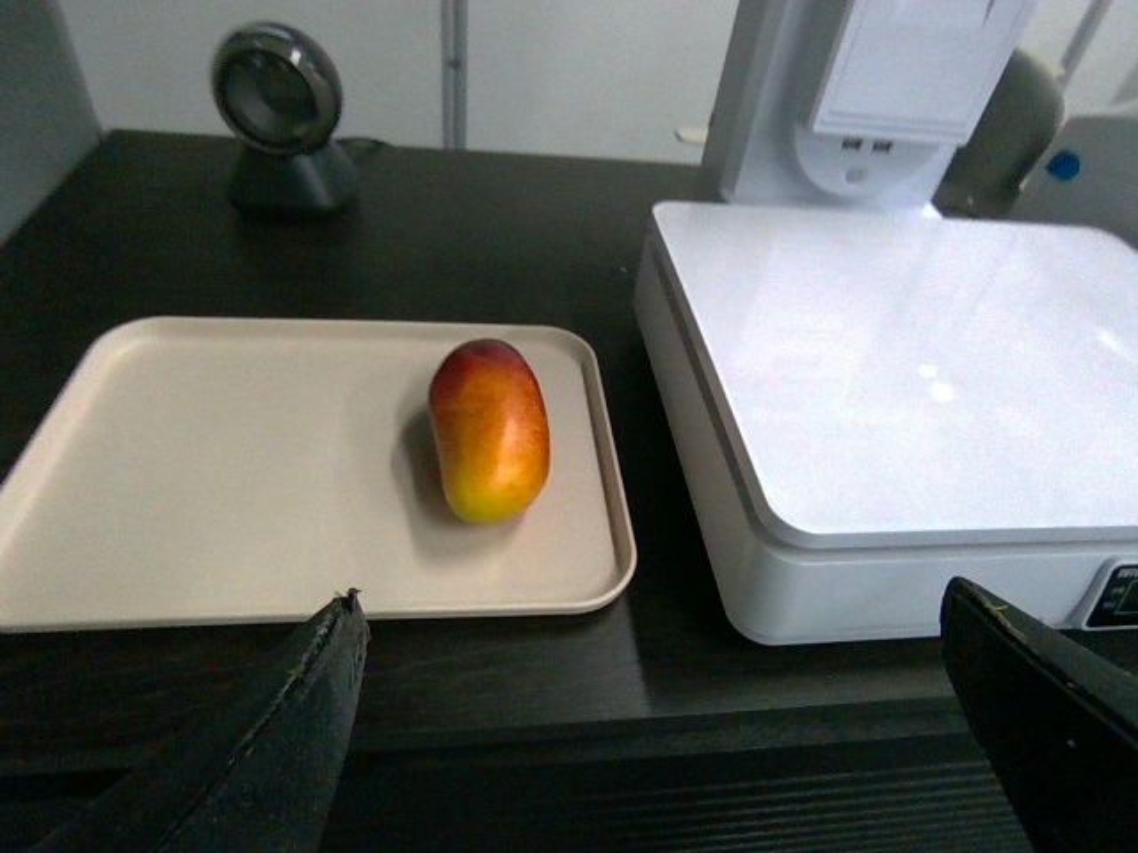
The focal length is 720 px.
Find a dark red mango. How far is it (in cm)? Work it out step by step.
Position in the image: (488, 429)
Edge pixels: (435, 441), (547, 419)
Span in the image = sqrt((547 - 435)**2 + (441 - 419)**2) = 114 px
True span ~ 5.7 cm
Distance = focal length * true span / span in the image = 720 * 5.7 / 114 = 36.0 cm
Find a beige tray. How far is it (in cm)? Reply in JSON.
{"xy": [212, 461], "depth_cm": 38.1}
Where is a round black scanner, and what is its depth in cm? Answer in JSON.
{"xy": [283, 116], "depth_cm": 54.4}
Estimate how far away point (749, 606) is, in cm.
30.8
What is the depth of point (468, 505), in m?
0.342
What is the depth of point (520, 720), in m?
0.301
